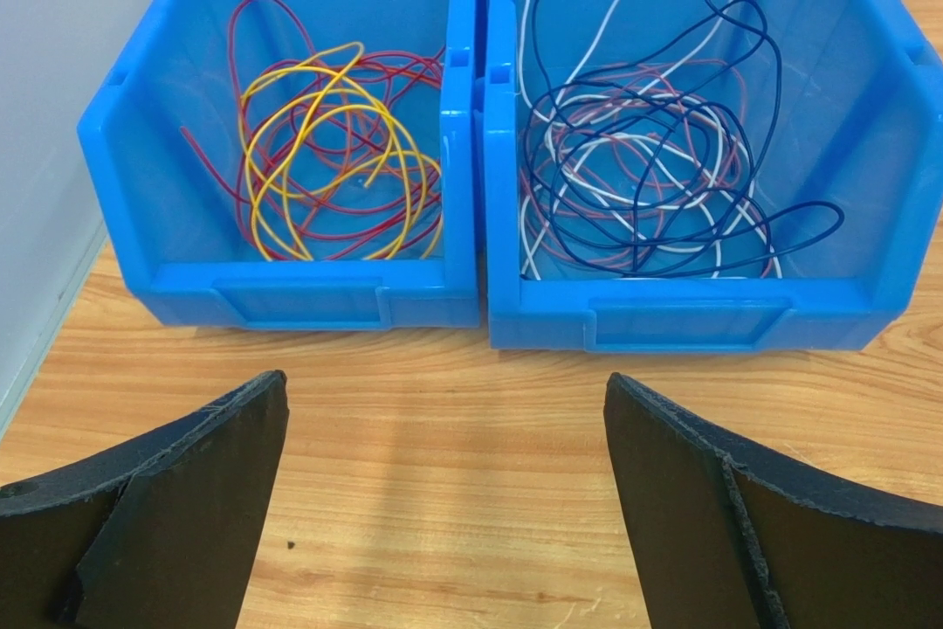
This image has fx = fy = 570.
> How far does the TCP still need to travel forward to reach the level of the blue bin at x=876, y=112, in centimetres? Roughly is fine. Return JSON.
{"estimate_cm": 11}
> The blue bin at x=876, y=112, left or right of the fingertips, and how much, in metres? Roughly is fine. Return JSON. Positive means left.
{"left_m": -0.15}
